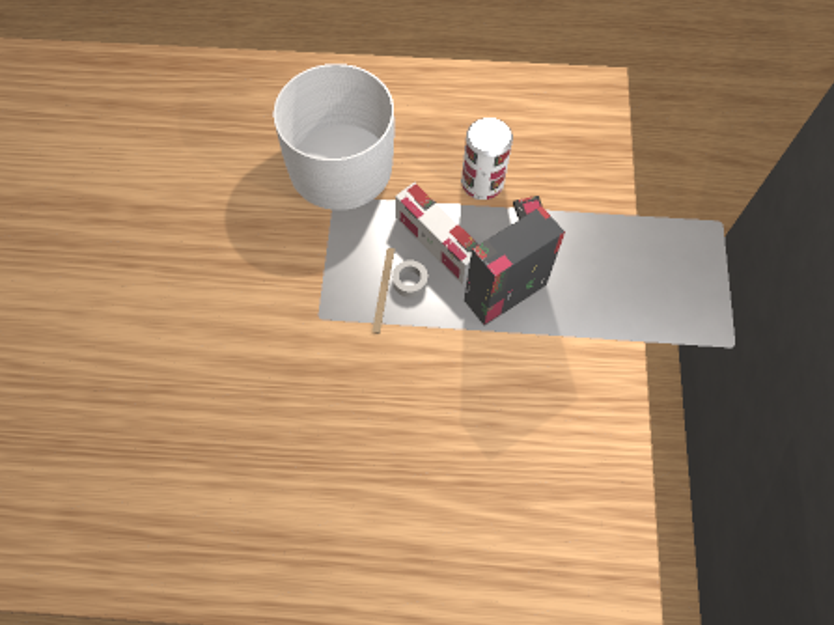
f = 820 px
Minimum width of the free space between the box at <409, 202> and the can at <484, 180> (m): 0.072m
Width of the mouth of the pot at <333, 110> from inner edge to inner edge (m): 0.164m
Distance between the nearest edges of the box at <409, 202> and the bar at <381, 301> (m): 0.037m
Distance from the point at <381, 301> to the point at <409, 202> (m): 0.148m
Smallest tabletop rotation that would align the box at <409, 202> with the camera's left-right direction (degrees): 49 degrees
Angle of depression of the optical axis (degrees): 65 degrees
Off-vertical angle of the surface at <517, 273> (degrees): 1 degree
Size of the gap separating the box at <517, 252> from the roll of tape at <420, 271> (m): 0.058m
